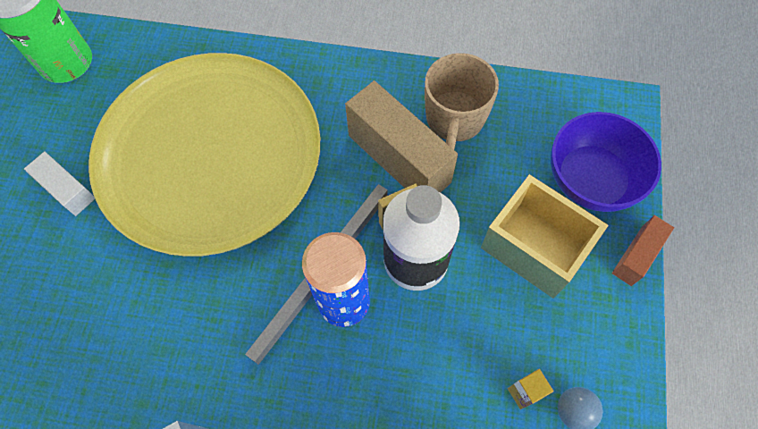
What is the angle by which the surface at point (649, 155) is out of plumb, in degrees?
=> 12
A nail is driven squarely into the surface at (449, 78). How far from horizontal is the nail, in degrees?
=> 5
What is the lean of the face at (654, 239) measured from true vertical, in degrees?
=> 90
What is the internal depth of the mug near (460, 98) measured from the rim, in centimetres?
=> 6
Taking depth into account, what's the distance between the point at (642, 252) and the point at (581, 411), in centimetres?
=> 17
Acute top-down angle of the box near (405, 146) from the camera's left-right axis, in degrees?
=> 47
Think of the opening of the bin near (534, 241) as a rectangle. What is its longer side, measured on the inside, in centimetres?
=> 8
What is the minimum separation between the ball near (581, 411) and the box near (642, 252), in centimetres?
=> 12
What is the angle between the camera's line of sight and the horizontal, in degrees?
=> 67
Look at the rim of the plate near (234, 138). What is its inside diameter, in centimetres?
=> 25
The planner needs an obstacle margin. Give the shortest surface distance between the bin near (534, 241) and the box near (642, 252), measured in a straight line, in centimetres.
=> 3
